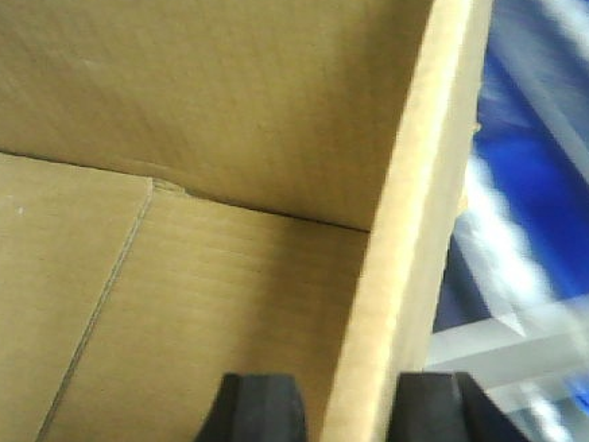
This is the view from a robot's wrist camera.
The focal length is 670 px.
Input: Estimate depth: the spot at pixel (333,139). (Unit: inches) Reply in plain English.
Output: Maybe 10.7 in.
Input: Is the spot at pixel (274,0) out past 5 in from the camera? Return a boolean.
Output: true
Input: the depth at the spot at pixel (382,392)? (Unit: inches) Reply in plain English.
Output: Maybe 3.7 in.
